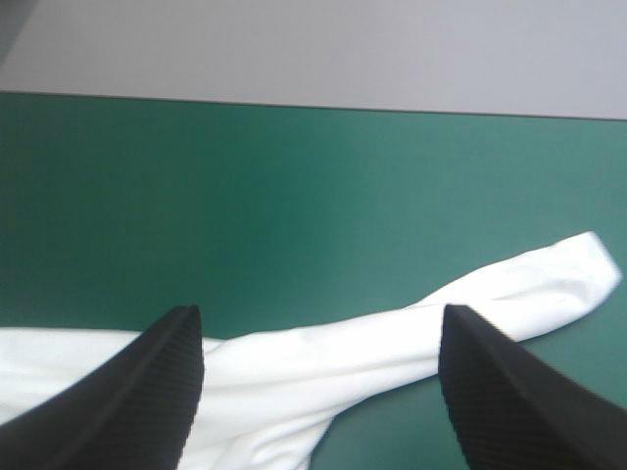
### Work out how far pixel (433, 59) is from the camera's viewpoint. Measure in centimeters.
About 49.1 cm

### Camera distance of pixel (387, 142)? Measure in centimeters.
About 45.6 cm

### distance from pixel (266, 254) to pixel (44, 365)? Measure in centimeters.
About 20.1 cm

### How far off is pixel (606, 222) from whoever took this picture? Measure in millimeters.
About 381 mm

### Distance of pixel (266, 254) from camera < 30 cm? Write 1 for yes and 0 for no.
0

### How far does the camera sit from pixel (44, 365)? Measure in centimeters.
About 39.8 cm

